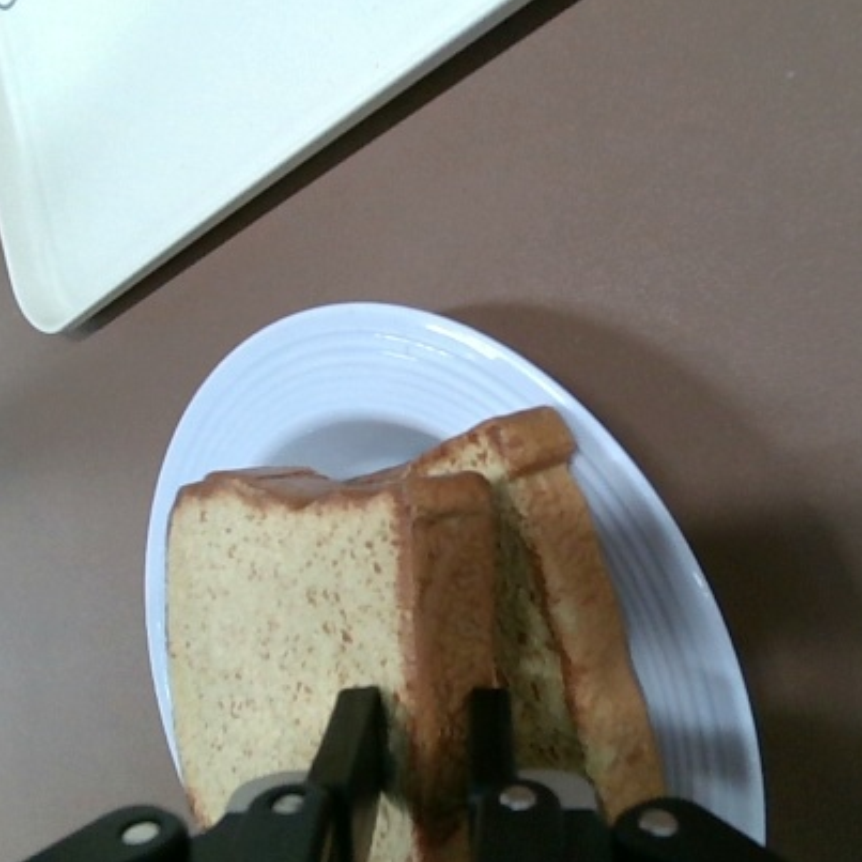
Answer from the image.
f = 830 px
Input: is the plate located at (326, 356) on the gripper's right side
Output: no
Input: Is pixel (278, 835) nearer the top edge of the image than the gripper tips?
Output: no
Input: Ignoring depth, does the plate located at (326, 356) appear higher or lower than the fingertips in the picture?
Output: higher
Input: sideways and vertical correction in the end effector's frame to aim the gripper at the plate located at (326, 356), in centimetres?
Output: left: 3.0 centimetres; up: 7.3 centimetres
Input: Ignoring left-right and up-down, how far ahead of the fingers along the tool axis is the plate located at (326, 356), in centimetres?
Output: 6.9 centimetres
